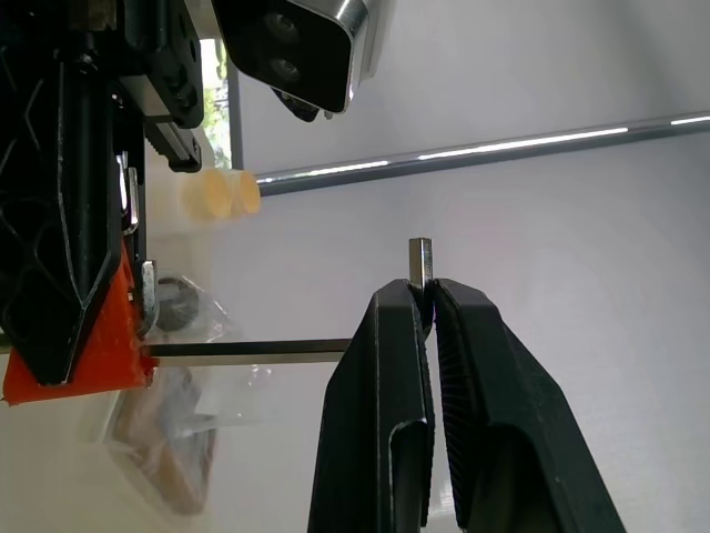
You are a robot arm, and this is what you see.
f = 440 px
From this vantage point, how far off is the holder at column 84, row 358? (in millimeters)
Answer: 98
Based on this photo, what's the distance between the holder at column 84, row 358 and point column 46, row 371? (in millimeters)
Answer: 9
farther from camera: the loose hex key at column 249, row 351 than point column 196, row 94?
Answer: No.
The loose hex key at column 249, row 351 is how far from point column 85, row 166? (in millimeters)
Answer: 54
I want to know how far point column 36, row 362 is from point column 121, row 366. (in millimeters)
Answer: 17
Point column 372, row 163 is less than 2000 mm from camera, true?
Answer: Yes.
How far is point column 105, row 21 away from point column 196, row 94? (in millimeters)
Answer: 35
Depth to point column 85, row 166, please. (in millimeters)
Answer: 91
